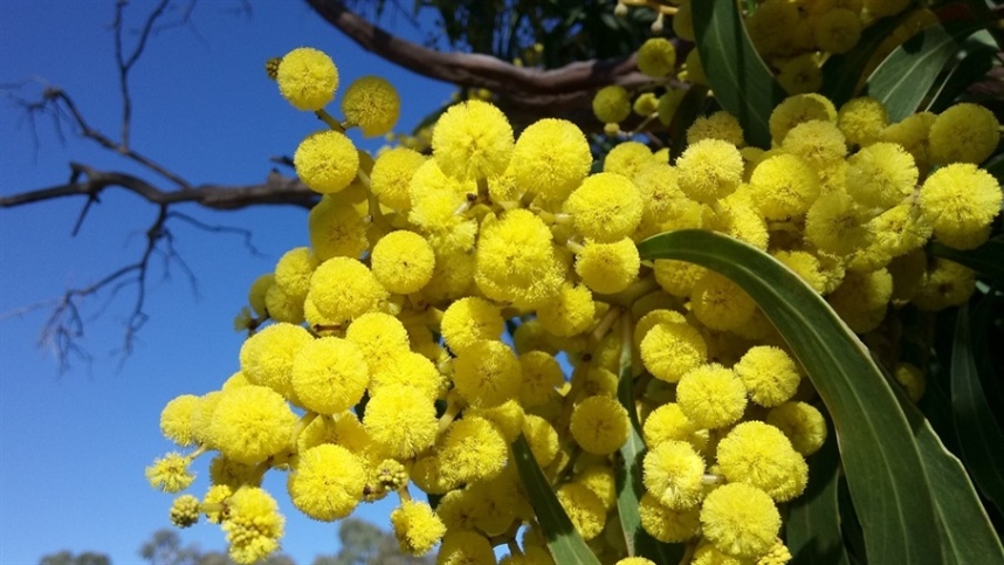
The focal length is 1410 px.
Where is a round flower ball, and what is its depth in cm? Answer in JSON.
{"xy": [961, 204], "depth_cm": 16.0}
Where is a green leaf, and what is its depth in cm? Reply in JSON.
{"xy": [915, 68], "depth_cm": 19.6}
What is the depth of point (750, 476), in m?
0.156
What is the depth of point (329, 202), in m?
0.167
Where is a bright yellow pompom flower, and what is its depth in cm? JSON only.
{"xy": [517, 260], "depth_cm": 14.5}
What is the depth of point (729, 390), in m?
0.159
